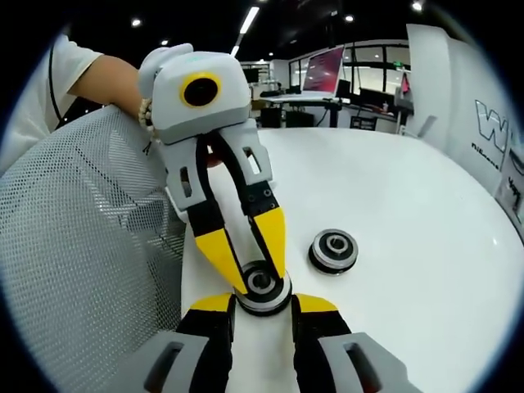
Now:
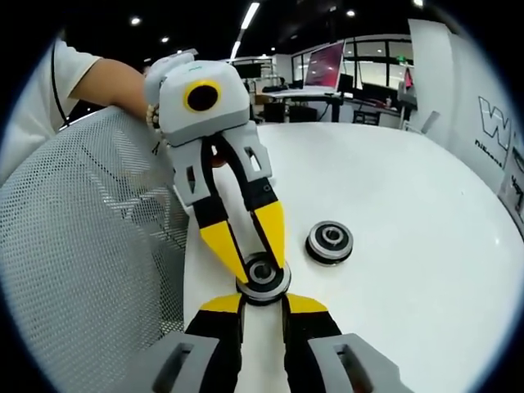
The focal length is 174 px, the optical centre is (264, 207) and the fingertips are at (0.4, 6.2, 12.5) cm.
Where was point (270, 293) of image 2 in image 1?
[270, 303]
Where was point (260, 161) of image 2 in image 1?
[260, 163]
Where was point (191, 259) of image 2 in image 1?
[187, 269]
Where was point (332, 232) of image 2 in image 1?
[336, 241]
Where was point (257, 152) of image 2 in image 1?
[257, 153]
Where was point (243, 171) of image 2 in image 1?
[242, 173]
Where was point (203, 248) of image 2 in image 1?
[199, 258]
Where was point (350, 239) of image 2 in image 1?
[354, 248]
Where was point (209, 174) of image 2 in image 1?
[204, 176]
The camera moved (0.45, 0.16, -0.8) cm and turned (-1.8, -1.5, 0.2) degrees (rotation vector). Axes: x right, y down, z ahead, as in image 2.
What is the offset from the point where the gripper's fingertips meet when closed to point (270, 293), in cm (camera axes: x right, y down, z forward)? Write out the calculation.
Match in image 1: (270, 303)
Lens distortion: too large to triangulate
Depth: about 11.2 cm
Right of the camera: about 0.4 cm
Down from the camera: about 6.1 cm
From the fingertips = (right, down, depth) - fingertips = (0.4, 6.1, 11.2) - (0.4, 6.2, 12.5) = (0.0, -0.1, -1.3) cm
Would the fingertips close on that exact spot? yes
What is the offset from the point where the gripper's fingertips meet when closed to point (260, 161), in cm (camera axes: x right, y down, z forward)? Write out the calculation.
Match in image 1: (260, 163)
Lens distortion: small
Corrected for the turn = (260, 163) rotated by (1.8, 1.5, -0.2) degrees = (264, 157)
Disparity in x = 264 - 260 = 4 px, too small to triangulate
Depth: about 13.3 cm
Right of the camera = (x - centre x) * depth / focal length = (260 - 264) * 13.3 / 174 = -0.3 cm
Down from the camera = (y - centre y) * depth / focal length = (161 - 207) * 13.3 / 174 = -3.5 cm
From the fingertips = (right, down, depth) - fingertips = (-0.3, -3.5, 13.3) - (0.4, 6.2, 12.5) = (-0.7, -9.7, 0.8) cm
Would the fingertips close on that exact spot? no
